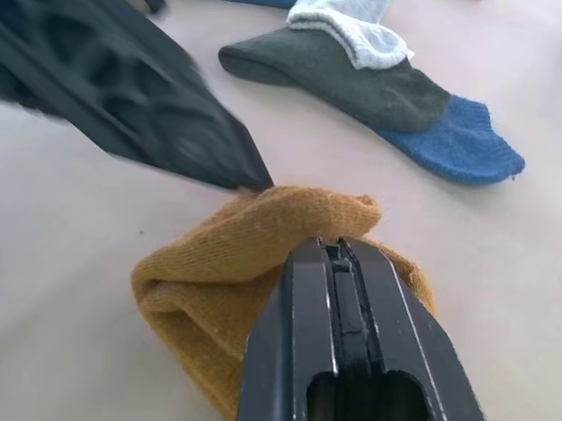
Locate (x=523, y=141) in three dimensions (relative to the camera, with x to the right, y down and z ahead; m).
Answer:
(0.178, -0.051, 0.284)

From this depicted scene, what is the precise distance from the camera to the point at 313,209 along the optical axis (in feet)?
0.324

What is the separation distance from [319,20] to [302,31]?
0.047 ft

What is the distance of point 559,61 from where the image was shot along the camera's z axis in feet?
1.218

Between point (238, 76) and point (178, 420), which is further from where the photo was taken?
point (238, 76)

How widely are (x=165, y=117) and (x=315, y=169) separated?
0.146m

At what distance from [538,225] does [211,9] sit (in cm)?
27.0

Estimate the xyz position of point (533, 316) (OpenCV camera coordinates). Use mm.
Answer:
(131, 55, 200)

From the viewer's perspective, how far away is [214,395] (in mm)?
123

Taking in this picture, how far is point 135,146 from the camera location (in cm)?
9.0

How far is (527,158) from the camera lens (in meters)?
0.274

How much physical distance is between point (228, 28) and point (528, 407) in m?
0.287

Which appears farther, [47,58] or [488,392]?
[488,392]

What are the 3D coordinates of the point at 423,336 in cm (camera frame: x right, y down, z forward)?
(2.3, 2.0, 6.2)

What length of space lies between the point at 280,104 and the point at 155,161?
0.171 metres

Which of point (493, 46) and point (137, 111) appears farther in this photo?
point (493, 46)

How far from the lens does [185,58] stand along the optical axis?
8.6cm

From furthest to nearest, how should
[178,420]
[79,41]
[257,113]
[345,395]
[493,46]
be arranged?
[493,46] → [257,113] → [178,420] → [79,41] → [345,395]

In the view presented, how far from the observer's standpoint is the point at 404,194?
0.231 metres

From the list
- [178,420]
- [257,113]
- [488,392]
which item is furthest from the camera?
[257,113]

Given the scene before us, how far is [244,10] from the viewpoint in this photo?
0.301m

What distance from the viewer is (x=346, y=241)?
93 millimetres

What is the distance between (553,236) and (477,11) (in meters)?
0.270
